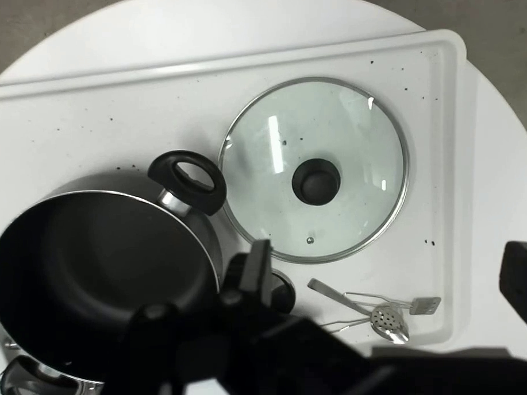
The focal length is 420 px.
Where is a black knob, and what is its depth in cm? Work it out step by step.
Pixel: (316, 178)
Opposite edges: (292, 181), (339, 181)
Size in the image = 339 - 292 = 47 px
Actual size: about 6.0 cm
Depth = focal length * actual size / size in the image = 420 * 6.0 / 47 = 53.6 cm
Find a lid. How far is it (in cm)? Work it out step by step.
Pixel: (313, 153)
Opposite edges: (305, 79), (324, 261)
Size in the image = sqrt((324 - 305)^2 + (261 - 79)^2) = 183 px
Actual size: about 24.7 cm
Depth = focal length * actual size / size in the image = 420 * 24.7 / 183 = 56.7 cm
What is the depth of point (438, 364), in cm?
9.4
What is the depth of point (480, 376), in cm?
9.0
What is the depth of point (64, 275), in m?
0.575
